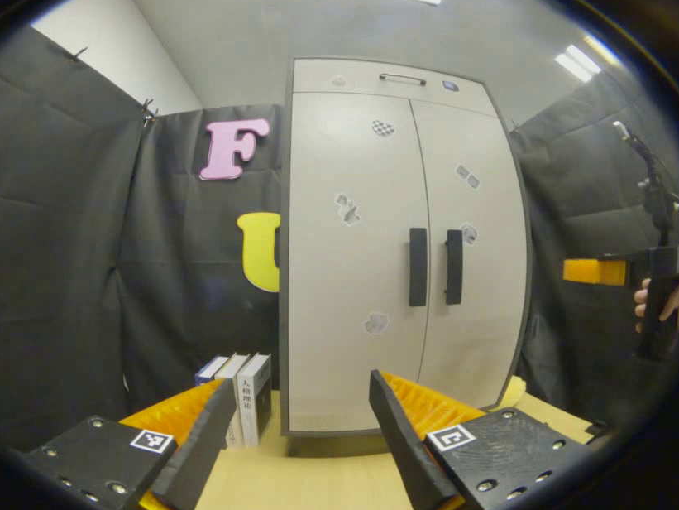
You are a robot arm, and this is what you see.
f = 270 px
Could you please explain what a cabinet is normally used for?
A cabinet is normally used for storing things behind closed doors.
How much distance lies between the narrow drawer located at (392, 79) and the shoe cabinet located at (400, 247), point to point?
Measured in 3D, the distance from the narrow drawer located at (392, 79) to the shoe cabinet located at (400, 247) is 0.47 meters.
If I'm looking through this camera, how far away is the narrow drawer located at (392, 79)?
The narrow drawer located at (392, 79) is at a depth of 0.51 meters.
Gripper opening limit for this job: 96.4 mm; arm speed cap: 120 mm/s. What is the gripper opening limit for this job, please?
96.4 mm
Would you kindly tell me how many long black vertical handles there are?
There are two long black vertical handles.
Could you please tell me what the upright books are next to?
The books are next to the tall, light-colored cabinet.
